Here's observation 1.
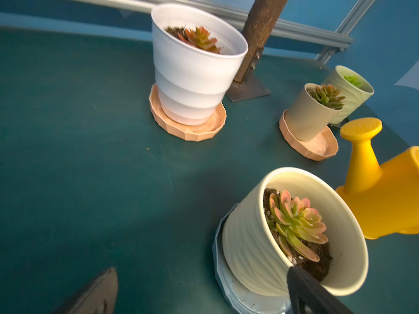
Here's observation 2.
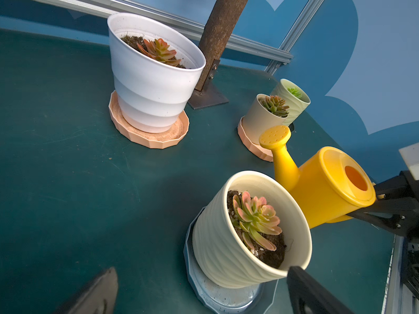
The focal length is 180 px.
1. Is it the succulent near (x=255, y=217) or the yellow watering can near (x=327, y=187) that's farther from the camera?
yellow watering can
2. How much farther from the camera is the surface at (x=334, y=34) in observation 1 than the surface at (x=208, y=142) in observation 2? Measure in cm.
26.5
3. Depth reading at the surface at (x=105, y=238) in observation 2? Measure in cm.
18.4
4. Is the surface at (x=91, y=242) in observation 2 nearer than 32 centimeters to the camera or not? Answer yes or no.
yes
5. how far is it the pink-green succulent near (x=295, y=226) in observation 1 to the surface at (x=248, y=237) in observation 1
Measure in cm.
4.6
